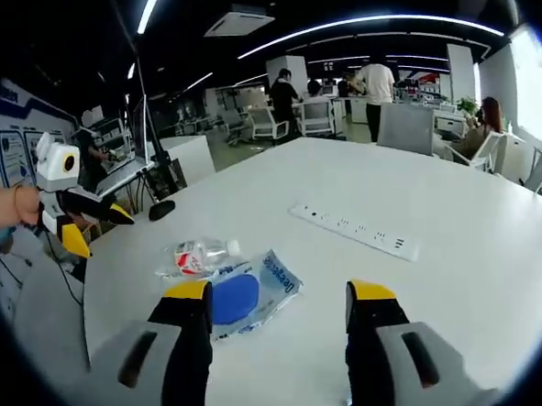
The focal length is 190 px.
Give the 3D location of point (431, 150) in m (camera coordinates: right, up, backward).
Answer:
(1.134, 0.358, -0.981)

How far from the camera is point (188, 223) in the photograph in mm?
493

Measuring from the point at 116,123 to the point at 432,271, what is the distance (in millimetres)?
5862

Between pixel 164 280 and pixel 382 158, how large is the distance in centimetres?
79.0

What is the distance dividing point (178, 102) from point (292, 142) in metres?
5.367

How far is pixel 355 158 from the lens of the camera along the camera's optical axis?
0.682 meters

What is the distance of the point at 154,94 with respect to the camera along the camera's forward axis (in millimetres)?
4159

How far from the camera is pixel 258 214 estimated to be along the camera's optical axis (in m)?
0.470

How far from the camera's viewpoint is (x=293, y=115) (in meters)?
3.136

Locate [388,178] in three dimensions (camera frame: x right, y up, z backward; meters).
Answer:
(0.355, 0.072, -0.507)

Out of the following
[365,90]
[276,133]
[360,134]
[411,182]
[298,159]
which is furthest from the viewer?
[360,134]

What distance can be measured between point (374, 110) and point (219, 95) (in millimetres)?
4721

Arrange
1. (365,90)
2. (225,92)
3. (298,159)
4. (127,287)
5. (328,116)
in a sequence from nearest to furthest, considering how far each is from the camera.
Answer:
(127,287), (298,159), (365,90), (328,116), (225,92)

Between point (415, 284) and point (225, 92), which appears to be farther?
point (225, 92)

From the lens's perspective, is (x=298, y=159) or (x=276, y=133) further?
(x=276, y=133)

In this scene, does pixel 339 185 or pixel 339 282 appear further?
pixel 339 185

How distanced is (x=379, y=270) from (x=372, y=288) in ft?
0.733

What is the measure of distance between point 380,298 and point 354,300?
0.54 inches

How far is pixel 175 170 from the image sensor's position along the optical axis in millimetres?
1849

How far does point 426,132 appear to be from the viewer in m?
0.982

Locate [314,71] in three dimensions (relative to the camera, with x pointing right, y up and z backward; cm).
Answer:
(78.3, 239.4, -289.0)

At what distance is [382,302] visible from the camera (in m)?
0.071

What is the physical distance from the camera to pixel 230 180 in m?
0.696
